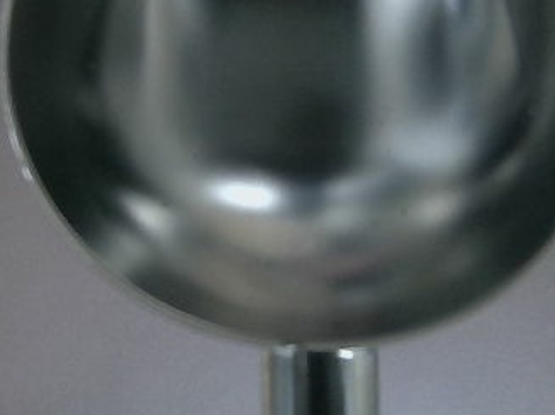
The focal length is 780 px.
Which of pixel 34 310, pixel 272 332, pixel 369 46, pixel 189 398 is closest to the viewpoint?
pixel 272 332

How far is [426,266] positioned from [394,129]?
0.082ft

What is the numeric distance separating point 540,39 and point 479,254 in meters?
0.040

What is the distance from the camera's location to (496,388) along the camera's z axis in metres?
0.431

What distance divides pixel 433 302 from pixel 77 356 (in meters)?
0.296

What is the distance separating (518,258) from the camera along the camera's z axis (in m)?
0.145

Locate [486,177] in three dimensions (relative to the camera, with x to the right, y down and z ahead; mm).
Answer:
(35, -5, 134)

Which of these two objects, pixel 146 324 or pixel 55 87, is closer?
pixel 55 87

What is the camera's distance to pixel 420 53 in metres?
0.140

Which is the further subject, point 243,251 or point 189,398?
point 189,398

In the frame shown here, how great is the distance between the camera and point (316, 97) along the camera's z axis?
13.8cm

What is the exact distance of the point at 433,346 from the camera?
41.6 centimetres

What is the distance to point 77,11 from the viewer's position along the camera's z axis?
0.130 metres

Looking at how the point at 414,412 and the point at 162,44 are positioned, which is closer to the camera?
the point at 162,44

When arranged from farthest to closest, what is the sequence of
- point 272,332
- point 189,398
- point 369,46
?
point 189,398
point 369,46
point 272,332

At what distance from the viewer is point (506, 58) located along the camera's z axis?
5.49 inches

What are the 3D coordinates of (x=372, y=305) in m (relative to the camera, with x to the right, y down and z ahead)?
(0.015, 0.016, 0.126)

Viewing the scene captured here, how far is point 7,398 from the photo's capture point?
15.71 inches

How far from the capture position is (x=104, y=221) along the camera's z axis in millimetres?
128

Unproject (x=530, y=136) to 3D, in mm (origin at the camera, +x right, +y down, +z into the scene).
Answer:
(44, -12, 138)

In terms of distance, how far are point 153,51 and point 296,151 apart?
30 millimetres

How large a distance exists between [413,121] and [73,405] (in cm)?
31.9
